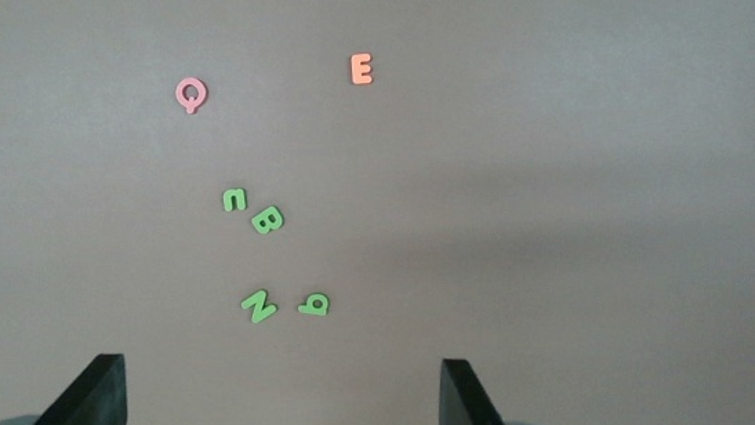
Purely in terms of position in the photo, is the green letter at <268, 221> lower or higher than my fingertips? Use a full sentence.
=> The green letter at <268, 221> is higher in the photo.
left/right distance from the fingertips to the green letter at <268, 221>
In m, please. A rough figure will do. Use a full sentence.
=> The horizontal offset in the image from the tool tip to the green letter at <268, 221> is 0.05 m to the left.
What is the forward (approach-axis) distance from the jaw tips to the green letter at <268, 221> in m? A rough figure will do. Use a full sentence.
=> Only counting the approach direction, the green letter at <268, 221> is forward of the fingertip plane by 0.44 m.
